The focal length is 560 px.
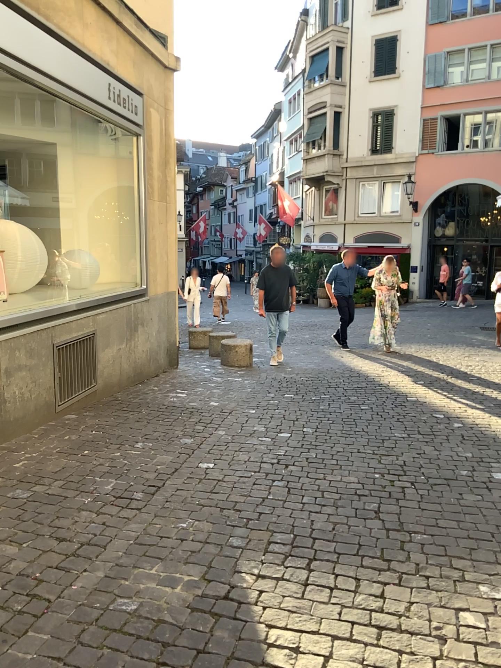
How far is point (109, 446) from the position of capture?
4.05 meters

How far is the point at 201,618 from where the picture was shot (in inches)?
82.9

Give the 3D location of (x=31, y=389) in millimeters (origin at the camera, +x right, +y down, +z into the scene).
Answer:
(-1692, 482, 4305)

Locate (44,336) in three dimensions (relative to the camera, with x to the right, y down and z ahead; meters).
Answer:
(-1.62, 0.08, 4.39)

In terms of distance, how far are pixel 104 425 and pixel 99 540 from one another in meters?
1.94

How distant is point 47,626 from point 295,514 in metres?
1.42

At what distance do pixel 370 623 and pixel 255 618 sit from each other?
43cm

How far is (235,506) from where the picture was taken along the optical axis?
3121 mm

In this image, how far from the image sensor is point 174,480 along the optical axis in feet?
11.4

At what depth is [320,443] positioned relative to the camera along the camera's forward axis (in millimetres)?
4332

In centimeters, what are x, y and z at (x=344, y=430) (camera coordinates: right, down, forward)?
(80, 88, 469)

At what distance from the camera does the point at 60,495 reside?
315 cm

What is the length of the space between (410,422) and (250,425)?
143cm

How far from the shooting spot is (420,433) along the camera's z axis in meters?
4.65

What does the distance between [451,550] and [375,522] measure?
43cm

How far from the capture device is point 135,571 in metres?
2.41

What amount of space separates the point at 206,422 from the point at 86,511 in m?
1.89

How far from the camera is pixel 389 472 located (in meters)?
3.74
